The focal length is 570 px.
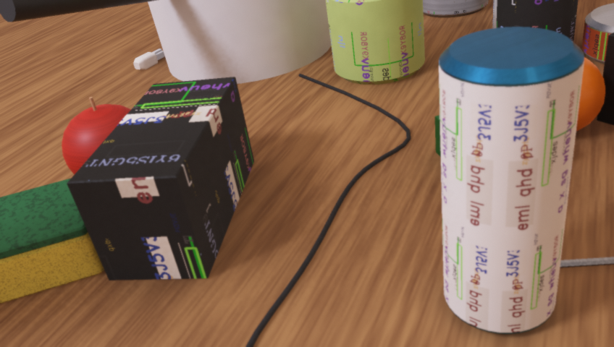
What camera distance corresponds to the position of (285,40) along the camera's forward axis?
577 mm

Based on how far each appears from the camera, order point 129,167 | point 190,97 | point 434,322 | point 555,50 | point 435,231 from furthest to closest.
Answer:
point 190,97
point 435,231
point 129,167
point 434,322
point 555,50

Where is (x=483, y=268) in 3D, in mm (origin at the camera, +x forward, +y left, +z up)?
(247, -77, -42)

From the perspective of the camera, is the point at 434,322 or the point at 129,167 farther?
the point at 129,167

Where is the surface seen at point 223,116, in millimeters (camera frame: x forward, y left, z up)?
(375, 55, 38)

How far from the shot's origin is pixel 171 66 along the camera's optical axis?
627 mm

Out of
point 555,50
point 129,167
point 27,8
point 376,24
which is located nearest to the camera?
point 555,50

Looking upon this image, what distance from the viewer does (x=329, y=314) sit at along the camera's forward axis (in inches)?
11.62

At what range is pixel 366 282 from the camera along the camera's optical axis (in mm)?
312

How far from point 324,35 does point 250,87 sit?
0.110 metres

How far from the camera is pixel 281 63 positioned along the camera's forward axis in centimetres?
58.7

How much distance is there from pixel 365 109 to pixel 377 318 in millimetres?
244

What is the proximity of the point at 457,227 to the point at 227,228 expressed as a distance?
0.172m

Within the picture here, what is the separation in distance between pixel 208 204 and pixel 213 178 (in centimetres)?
1.9

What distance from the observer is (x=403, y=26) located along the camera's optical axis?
19.90 inches

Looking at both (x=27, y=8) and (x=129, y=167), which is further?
(x=27, y=8)

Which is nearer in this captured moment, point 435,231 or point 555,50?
point 555,50

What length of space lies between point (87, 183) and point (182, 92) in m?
0.112

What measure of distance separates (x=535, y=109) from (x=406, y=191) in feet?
0.593

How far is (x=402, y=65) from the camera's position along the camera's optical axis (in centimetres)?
52.3

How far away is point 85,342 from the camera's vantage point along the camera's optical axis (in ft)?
0.996

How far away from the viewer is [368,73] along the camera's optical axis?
52.6 centimetres

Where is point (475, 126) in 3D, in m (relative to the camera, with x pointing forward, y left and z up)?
(0.214, -0.064, 0.018)
